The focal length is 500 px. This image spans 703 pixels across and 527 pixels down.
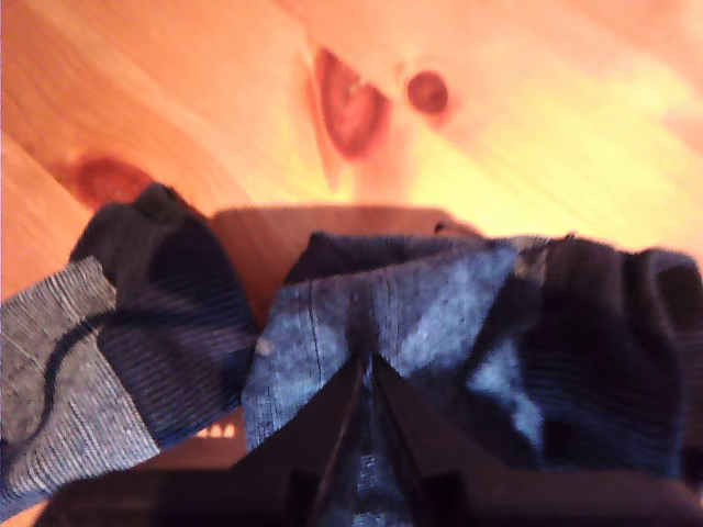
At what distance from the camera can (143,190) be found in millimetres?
165

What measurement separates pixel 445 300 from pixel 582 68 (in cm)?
9.4

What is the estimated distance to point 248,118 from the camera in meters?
0.17

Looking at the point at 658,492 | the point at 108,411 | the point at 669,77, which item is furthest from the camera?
the point at 669,77

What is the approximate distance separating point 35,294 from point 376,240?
0.312 feet

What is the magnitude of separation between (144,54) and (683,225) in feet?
0.60

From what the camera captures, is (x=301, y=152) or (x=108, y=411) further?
(x=301, y=152)

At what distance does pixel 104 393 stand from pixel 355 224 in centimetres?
8.3

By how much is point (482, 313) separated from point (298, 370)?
0.05m

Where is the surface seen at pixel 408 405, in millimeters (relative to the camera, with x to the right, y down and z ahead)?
(10, 28, 100)

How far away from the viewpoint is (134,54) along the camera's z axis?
173 millimetres

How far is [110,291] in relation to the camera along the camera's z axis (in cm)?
13.9

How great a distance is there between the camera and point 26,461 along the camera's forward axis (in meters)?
0.12

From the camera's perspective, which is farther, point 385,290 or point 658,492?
point 385,290

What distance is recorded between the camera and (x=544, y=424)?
0.13 metres

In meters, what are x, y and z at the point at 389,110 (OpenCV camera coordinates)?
(0.010, -0.050, 0.163)

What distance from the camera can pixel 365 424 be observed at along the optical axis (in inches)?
4.72

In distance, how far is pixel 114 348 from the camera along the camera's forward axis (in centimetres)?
12.4

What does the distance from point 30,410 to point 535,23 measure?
19.0 cm

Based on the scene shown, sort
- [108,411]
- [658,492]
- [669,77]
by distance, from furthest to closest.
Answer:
[669,77] > [108,411] > [658,492]

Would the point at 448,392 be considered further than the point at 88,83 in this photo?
No

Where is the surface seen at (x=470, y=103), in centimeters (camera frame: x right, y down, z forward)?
(3.6, -5.2, 16.2)

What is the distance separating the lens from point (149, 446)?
0.410 ft
